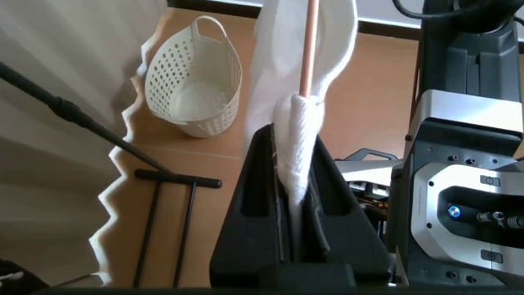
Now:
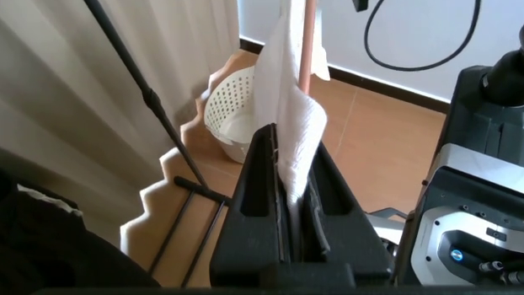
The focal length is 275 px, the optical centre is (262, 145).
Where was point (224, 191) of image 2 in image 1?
[193, 172]
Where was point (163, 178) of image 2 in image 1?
[120, 174]
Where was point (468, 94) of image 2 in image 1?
[439, 26]
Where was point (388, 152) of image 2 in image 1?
[349, 91]
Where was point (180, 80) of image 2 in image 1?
[105, 62]
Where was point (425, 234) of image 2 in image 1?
[422, 199]
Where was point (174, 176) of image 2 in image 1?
[134, 170]
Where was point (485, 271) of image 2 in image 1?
[484, 221]
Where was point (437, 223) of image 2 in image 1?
[431, 184]
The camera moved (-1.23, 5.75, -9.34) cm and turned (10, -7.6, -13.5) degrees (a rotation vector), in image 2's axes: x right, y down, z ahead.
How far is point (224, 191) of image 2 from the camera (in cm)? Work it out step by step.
Same point in image 1: (193, 172)
Lens distortion: small
With the camera's turn undone = (193, 172) rotated by (-10, 7.6, 13.5) degrees = (219, 207)
Parallax in y = 207 - 191 = 16 px
Pixels from centre = 207 - 145 = 62 px
Depth = (focal length * move down - pixels from centre * move ahead) / parallax = (275 * 5.75 - 62 * (-9.34)) / 16 = (1581.25 - (-579.08)) / 16 = 2160.33 / 16 = 135.0 cm
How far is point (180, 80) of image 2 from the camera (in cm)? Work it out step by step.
Same point in image 1: (105, 62)
Lens distortion: small
With the camera's turn undone = (105, 62) rotated by (-10, 7.6, 13.5) degrees = (171, 89)
Parallax in x = 171 - 180 = -9 px, too small to triangulate
Depth by eye ≈ 125.3 cm
